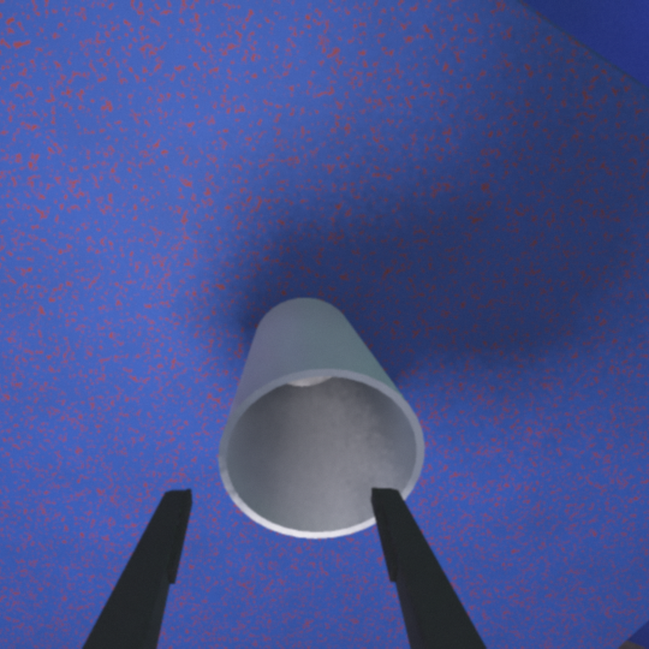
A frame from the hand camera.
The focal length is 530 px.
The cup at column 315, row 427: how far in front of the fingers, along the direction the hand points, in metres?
Roughly 0.088 metres ahead of the tips.
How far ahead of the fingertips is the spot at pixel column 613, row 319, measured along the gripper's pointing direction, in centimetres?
Approx. 12.9 centimetres.
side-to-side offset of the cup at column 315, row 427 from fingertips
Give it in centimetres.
It's 1.8 centimetres right.
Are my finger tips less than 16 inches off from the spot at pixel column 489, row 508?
yes
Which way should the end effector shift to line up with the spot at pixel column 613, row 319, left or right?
Right, I think.
